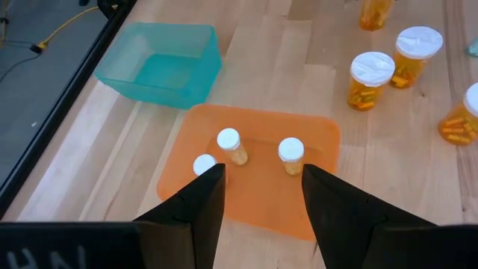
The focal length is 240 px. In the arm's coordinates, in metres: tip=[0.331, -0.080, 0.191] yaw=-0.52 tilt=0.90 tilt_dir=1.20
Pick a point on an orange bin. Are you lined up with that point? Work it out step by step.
Orange bin: pixel (263, 191)
Going straight down, the gripper lands at: (283, 241)
Error right in the image ≈ -0.020 m
Error up in the image ≈ 0.060 m
Image right, in the arm's axes = (cos(yaw), sin(yaw)) = (cos(-0.52), sin(-0.52)) = (0.868, -0.497)
Image up, in the arm's axes = (-sin(yaw), cos(yaw)) = (0.497, 0.868)
Move = error right × image right + error up × image up = -0.020 × (0.868, -0.497) + 0.060 × (0.497, 0.868) = (0.012, 0.062) m
New position = tip + move = (0.331, -0.080) + (0.012, 0.062) = (0.343, -0.018) m
Length of the move = √(0.012² + 0.062²) = 0.063 m
Lined up (within 0.02 m)? 0.063 ≥ 0.02, so no
